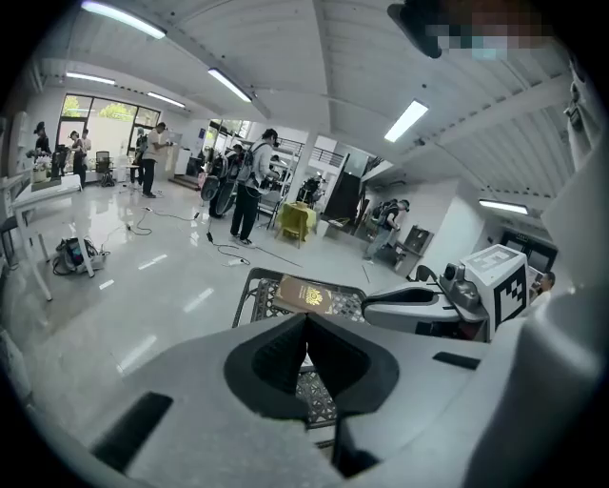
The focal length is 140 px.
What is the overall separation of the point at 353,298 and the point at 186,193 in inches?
178.65

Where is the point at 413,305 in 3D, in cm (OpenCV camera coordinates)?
(12.2, 7.0, 13.0)

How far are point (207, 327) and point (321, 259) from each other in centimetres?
195.2

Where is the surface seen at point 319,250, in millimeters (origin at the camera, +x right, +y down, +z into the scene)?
(300, 151, 2834)

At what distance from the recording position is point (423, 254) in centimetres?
281.0

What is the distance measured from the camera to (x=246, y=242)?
6.869 ft

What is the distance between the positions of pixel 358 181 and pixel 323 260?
3730 mm

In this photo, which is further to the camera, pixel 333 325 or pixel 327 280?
pixel 327 280

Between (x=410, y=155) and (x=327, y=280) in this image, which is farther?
(x=410, y=155)

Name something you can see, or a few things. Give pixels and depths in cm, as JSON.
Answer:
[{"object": "book", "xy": [310, 294], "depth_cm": 53.2}]

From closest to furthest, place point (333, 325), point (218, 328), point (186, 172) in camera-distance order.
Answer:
1. point (333, 325)
2. point (218, 328)
3. point (186, 172)

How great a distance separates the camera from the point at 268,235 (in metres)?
2.614

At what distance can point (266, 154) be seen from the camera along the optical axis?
63.45 inches

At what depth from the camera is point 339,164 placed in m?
4.550

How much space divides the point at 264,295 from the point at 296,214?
208.3cm

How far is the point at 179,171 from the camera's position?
3767 millimetres

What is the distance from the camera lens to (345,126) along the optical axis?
2.740 m

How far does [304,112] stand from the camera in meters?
2.678
